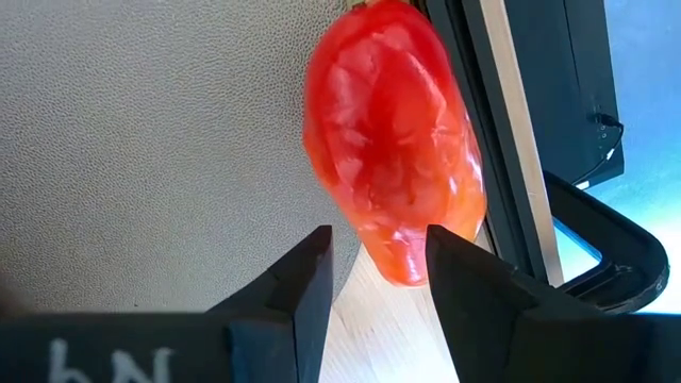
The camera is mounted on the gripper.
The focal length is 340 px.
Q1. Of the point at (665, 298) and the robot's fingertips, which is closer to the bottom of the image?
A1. the point at (665, 298)

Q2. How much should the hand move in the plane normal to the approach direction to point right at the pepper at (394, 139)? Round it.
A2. right 1 centimeter, up 3 centimeters

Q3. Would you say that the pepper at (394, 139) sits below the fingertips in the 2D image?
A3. no

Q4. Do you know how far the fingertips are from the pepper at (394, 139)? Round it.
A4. 4 centimeters

